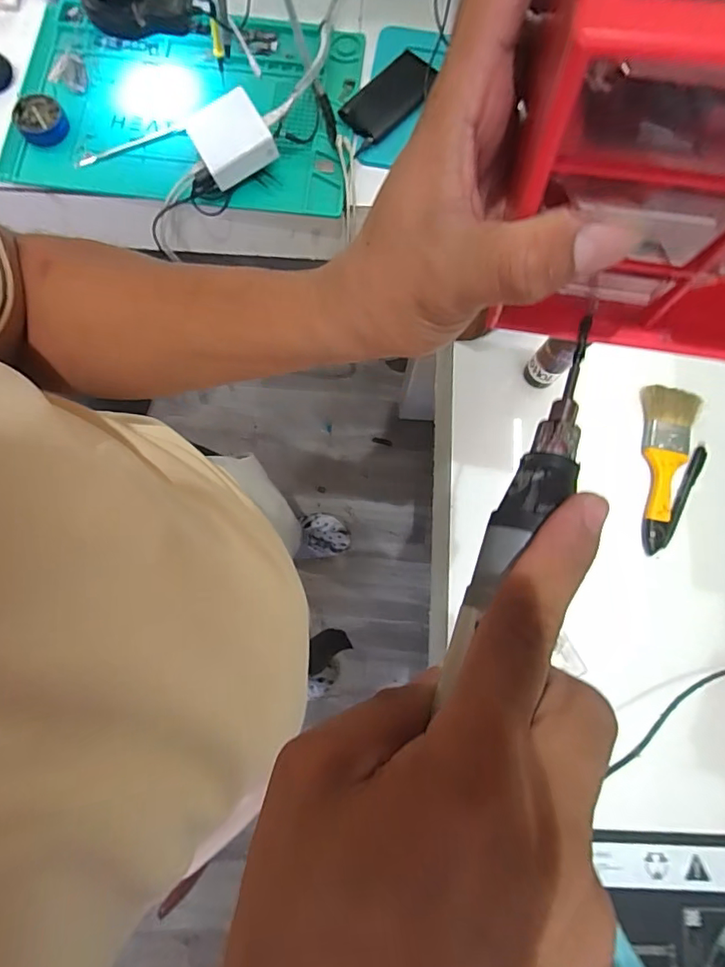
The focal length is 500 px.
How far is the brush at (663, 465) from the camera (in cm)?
57.3
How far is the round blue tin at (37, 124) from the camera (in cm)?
65.1
